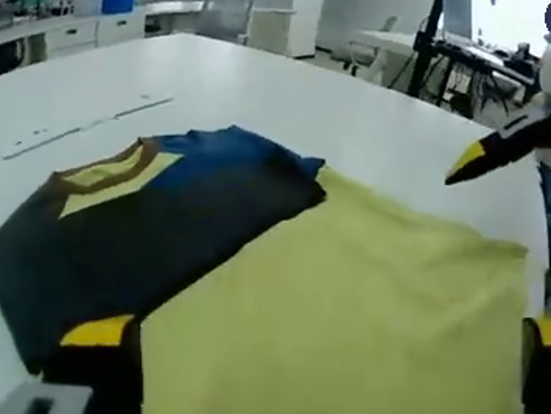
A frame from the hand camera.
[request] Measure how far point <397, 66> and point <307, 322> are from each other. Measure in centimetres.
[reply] 252.8 cm.
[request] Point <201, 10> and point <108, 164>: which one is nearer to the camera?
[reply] Point <108, 164>.
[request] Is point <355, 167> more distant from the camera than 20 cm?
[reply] Yes.
